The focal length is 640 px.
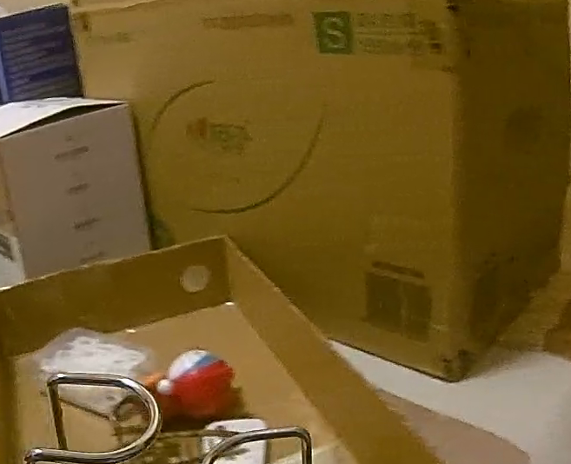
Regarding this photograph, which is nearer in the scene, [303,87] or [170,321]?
[303,87]

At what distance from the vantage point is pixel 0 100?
24.44 inches

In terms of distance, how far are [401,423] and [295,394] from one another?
0.447ft

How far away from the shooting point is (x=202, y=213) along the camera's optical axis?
0.555 m

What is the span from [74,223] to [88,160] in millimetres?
57

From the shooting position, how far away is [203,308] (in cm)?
55.5

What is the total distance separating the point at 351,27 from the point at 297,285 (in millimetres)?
207

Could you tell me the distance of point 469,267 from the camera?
423 millimetres

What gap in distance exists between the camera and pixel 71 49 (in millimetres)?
649

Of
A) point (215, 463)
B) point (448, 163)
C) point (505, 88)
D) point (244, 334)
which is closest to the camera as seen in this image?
point (215, 463)

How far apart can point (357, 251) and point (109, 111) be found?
25.1cm

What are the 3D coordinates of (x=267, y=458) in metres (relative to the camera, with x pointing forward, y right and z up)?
(0.368, -0.009, -0.133)

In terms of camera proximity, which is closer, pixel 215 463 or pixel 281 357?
pixel 215 463

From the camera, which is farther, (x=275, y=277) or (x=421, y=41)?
(x=275, y=277)

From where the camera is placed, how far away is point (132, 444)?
374 millimetres

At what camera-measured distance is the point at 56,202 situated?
52.8 centimetres

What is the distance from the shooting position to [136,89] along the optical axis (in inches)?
21.94

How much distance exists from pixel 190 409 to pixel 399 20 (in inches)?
10.83

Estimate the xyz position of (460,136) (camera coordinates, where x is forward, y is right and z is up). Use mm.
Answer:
(385, 106, 60)

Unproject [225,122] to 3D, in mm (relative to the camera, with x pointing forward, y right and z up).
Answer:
(499, -44, 85)

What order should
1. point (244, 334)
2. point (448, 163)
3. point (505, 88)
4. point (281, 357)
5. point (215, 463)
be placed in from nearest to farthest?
point (215, 463)
point (448, 163)
point (505, 88)
point (281, 357)
point (244, 334)

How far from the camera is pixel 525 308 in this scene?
0.534m

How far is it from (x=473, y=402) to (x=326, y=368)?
113mm
